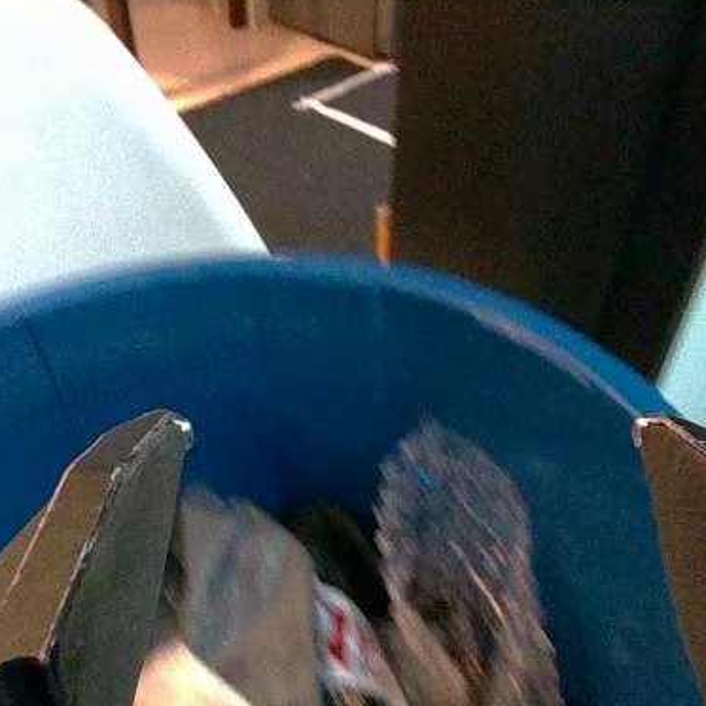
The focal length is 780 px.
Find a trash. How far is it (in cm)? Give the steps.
Position in the image: (453, 532)
Edges: (387, 630), (540, 600)
Span in the image = sqrt((540 - 387)^2 + (630 - 600)^2) = 156 px
Real span: about 5.8 cm
Distance = focal length * real span / span in the image = 780 * 5.8 / 156 = 29.0 cm
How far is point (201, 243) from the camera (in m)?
0.35
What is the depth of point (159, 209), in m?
0.35
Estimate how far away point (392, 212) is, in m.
0.52
